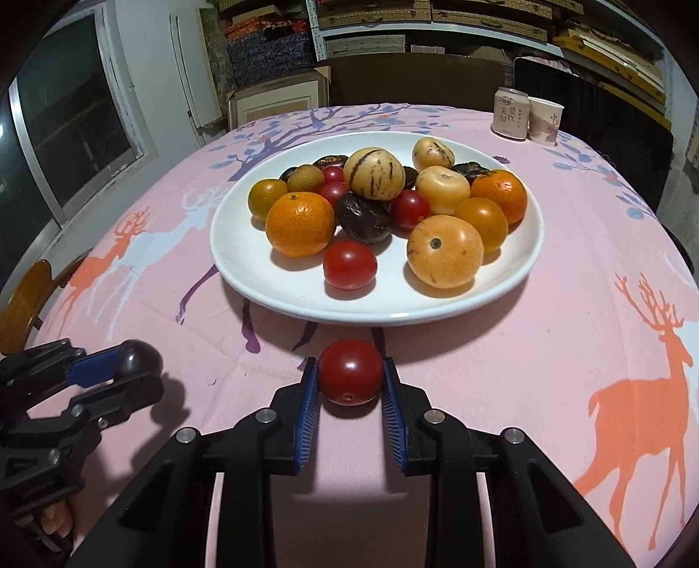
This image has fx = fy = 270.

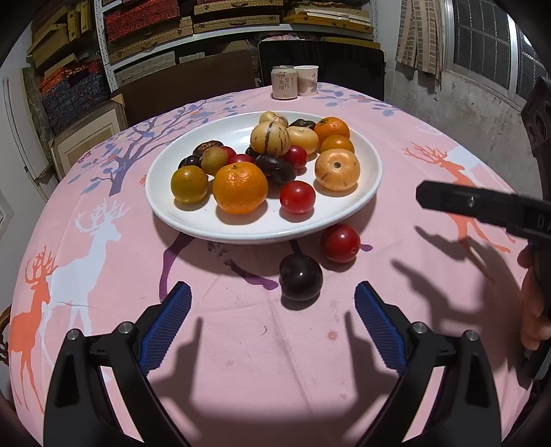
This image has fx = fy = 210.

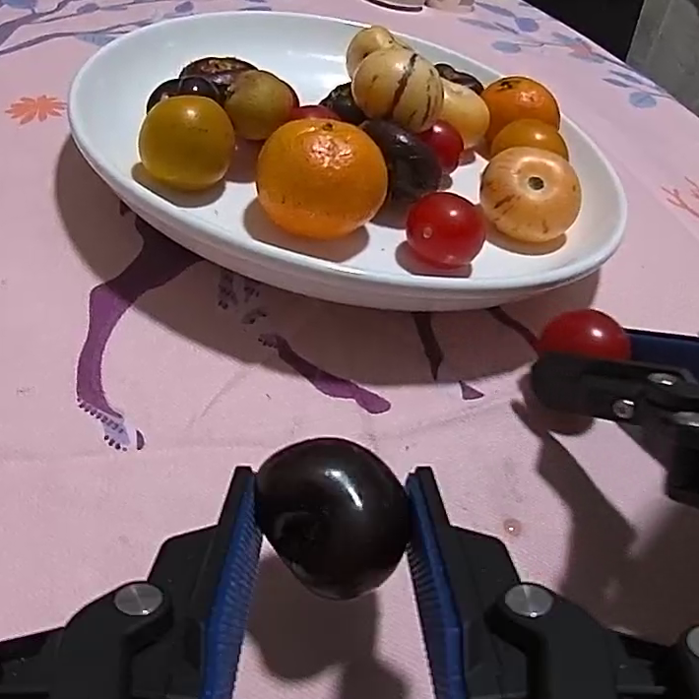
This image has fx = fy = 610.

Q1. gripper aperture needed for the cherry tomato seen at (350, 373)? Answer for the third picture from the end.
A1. 2.8 centimeters.

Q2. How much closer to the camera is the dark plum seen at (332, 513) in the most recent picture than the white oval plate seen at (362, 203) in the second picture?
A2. 4.2 centimeters.

